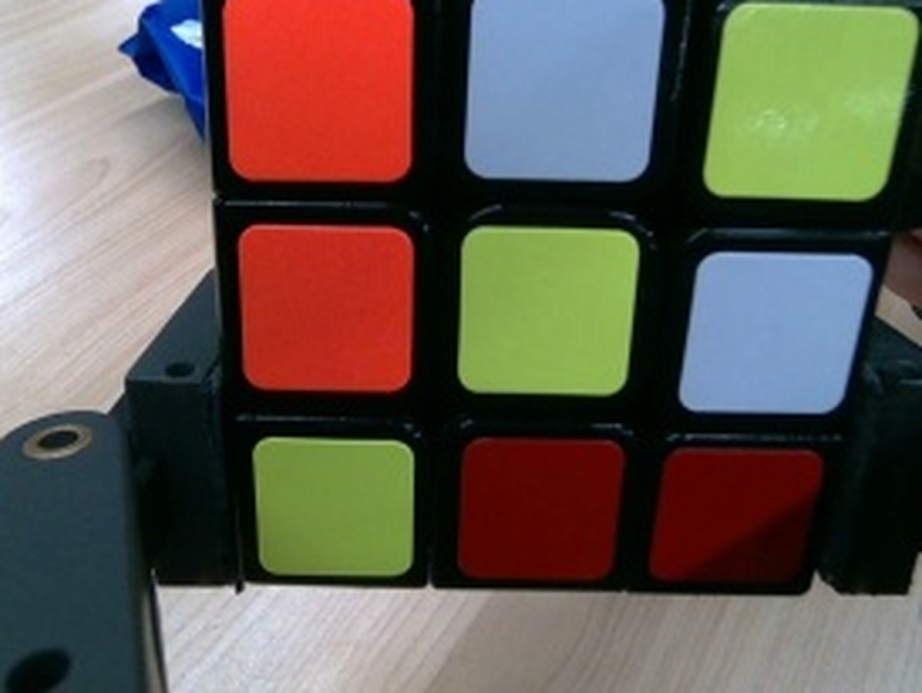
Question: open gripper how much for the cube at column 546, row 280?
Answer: roughly 16 mm

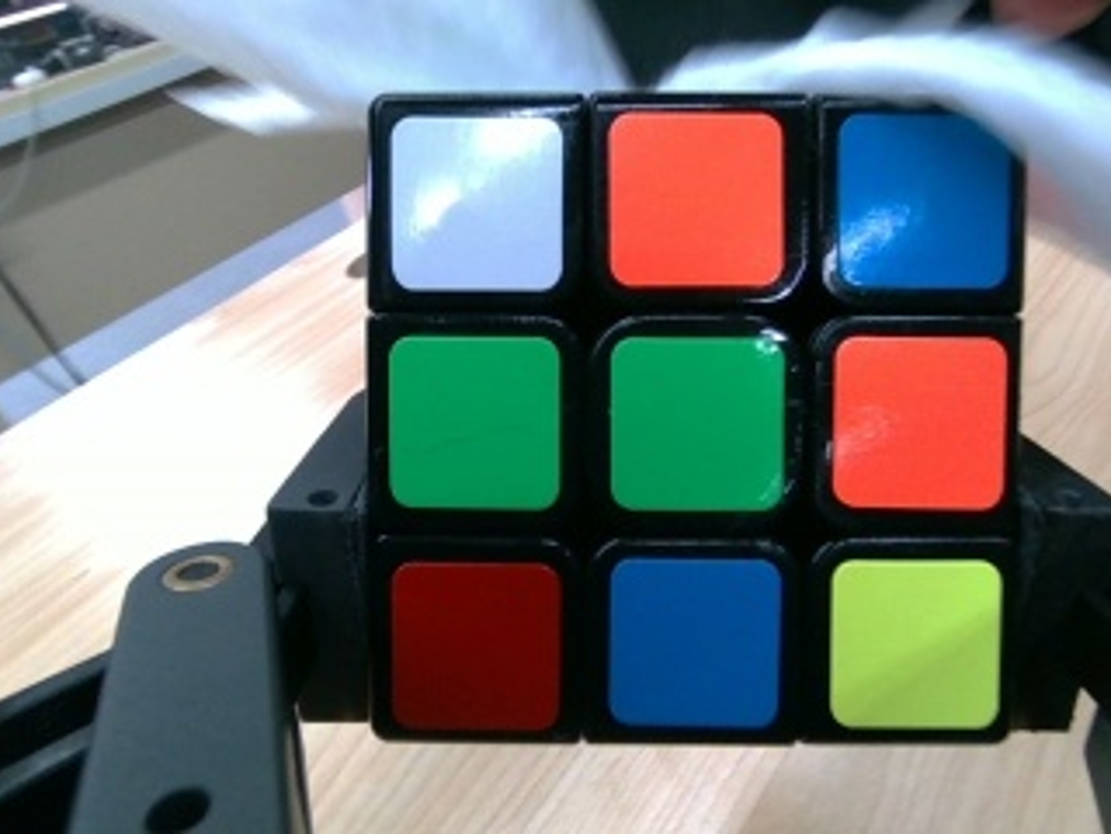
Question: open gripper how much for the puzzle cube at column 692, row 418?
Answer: roughly 62 mm

